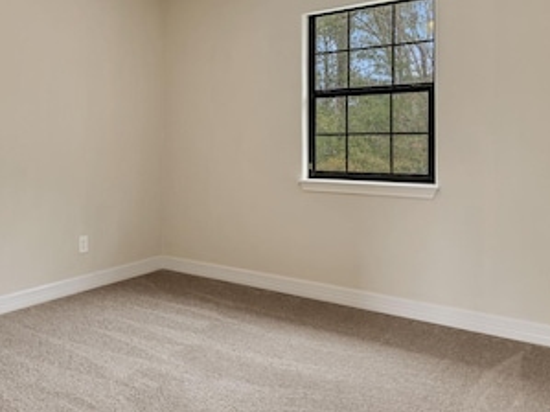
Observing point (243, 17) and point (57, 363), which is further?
point (243, 17)

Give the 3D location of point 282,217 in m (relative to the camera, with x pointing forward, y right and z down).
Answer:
(4.14, 0.03, 0.08)

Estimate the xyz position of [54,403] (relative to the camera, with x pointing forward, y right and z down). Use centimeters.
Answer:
(230, -97, 86)

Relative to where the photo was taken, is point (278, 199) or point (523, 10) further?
point (278, 199)

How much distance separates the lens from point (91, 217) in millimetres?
4025

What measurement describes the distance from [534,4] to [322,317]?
2.21 m

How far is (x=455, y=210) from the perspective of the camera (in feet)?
11.4

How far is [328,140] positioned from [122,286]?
1940mm

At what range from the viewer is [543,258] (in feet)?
10.7

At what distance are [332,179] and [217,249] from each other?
1.14 metres

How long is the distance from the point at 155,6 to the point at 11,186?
2072mm

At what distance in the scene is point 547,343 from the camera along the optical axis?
10.8ft

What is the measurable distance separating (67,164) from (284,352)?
205 cm

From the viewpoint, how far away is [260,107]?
164 inches

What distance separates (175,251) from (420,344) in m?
2.25

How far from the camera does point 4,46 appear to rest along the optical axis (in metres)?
3.25

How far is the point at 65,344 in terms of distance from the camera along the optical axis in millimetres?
2941

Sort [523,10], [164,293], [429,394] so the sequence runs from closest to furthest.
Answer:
[429,394] < [523,10] < [164,293]

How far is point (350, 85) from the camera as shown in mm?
3869

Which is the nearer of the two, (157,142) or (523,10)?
(523,10)

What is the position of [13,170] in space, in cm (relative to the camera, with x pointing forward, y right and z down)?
(341, -177, -24)

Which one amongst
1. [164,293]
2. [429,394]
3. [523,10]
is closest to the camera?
[429,394]

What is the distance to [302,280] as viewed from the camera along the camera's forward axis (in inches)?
161
